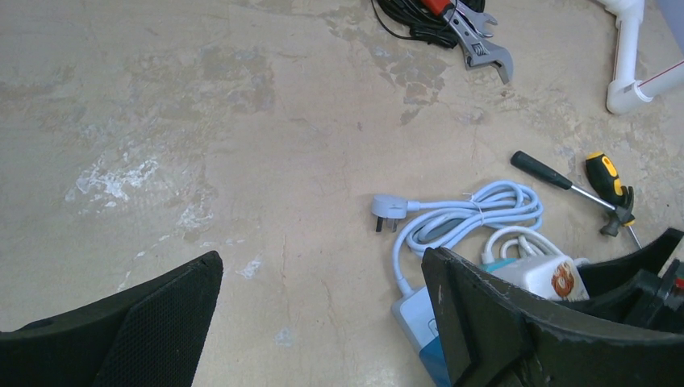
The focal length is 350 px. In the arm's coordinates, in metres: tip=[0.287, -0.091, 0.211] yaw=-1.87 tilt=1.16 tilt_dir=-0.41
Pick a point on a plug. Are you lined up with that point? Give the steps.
Plug: at (390, 205)
Going straight down, the gripper lands at: (287, 282)
Offset right in the picture ≈ 0.096 m
Offset up in the picture ≈ 0.073 m
Picture right, in the arm's axes = (cos(yaw), sin(yaw)) = (cos(-1.87), sin(-1.87)) = (-0.295, -0.956)
Picture up, in the arm's axes = (-sin(yaw), cos(yaw)) = (0.956, -0.295)
Move = offset right * picture right + offset up * picture up = 0.096 * (-0.295, -0.956) + 0.073 * (0.956, -0.295) = (0.041, -0.113) m
Goal = tip + move = (0.287, -0.091) + (0.041, -0.113) = (0.328, -0.204) m
Distance to move = sqrt(0.041^2 + (-0.113)^2) = 0.120 m
Lined up (within 0.02 m)? 0.120 >= 0.02, so no
